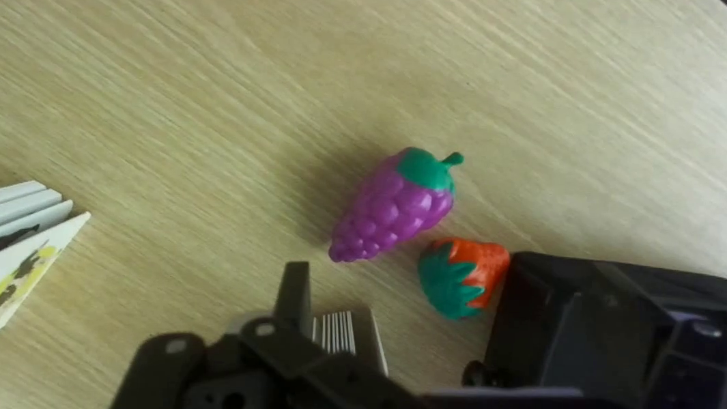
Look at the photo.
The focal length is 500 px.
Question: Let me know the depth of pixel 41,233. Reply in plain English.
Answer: About 22.1 cm from the camera.

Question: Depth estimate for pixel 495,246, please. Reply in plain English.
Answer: Approximately 27.7 cm.

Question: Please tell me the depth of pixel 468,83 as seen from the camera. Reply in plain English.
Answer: Somewhere near 27.4 cm.

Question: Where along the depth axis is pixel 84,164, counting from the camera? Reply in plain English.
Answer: The depth is 26.8 cm.

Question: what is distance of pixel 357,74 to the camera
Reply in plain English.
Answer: Close to 27.0 cm.

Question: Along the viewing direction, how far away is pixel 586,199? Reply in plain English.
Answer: It's roughly 29.1 cm from the lens.

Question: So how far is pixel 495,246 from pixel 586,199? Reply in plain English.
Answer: The distance is about 6.3 cm.

